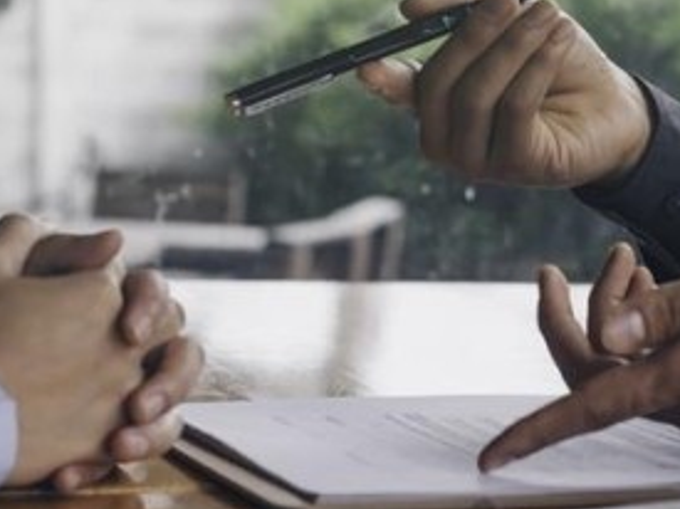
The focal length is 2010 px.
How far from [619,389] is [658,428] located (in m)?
0.21

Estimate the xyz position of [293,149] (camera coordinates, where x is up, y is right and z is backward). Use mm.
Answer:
(210, -94, -4004)

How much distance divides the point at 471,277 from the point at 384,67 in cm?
268

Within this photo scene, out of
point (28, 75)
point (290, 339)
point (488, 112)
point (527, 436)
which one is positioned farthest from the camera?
point (28, 75)

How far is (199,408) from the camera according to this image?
49.9 inches

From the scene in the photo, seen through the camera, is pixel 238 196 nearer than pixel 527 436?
No

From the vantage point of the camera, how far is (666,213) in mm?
1520

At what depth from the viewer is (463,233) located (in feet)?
13.3

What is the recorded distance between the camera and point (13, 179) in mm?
3955

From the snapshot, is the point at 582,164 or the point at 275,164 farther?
the point at 275,164

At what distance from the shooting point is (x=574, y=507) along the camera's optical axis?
1022mm

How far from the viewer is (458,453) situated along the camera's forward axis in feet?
3.68

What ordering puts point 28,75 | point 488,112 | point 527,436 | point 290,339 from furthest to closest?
point 28,75, point 290,339, point 488,112, point 527,436

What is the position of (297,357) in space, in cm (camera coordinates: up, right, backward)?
(-8, -3, -159)

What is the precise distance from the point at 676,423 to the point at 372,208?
2.97 m

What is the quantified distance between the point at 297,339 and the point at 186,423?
1.57 feet

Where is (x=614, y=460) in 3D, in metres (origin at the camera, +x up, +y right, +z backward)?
(-0.11, 0.15, -1.11)

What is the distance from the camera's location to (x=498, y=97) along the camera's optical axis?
1.40 meters

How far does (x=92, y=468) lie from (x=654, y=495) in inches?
11.6

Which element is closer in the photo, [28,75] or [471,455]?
[471,455]

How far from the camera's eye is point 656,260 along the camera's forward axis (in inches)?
62.4

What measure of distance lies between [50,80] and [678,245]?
8.45ft

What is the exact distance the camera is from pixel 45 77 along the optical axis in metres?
3.95
